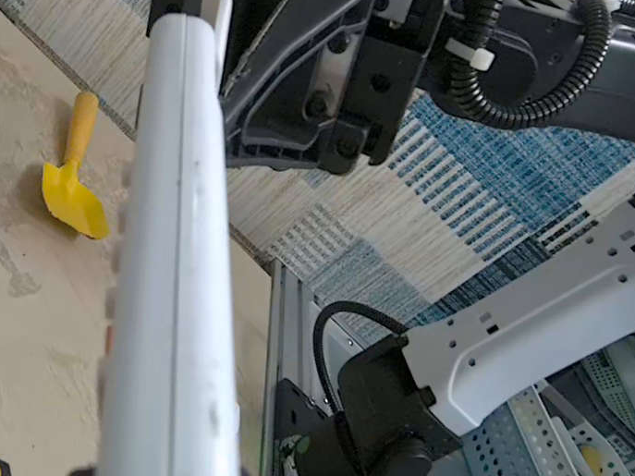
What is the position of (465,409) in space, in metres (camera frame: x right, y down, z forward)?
(0.096, 0.111, 0.508)

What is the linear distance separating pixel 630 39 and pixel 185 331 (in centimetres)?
34.3

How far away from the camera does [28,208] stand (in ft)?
1.621

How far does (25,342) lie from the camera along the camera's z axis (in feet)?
1.343

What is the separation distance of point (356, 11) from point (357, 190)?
606 mm

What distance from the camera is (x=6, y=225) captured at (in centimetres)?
45.6

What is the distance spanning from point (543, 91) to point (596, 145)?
1.573ft

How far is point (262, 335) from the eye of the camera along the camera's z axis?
0.696 meters

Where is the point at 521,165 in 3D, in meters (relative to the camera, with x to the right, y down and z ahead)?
(0.221, -0.084, 0.792)

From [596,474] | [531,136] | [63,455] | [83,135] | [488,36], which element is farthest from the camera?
[596,474]

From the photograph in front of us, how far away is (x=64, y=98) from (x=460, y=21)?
498 millimetres

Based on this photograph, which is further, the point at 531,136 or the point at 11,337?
the point at 531,136

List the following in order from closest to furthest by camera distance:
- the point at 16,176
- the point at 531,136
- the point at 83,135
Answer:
the point at 16,176, the point at 83,135, the point at 531,136

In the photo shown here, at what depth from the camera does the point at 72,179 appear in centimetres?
54.5

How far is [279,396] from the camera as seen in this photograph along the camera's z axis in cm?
63.3

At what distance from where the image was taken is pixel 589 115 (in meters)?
0.369

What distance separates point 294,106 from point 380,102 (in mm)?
34

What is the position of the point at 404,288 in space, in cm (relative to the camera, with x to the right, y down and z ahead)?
(9.9, 5.5, 87.0)

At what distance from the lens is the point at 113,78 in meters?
0.729

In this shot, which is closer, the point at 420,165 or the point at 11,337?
the point at 11,337

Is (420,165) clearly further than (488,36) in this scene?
Yes

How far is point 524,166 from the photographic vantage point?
79.4 cm

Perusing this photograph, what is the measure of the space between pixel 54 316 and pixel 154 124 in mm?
391
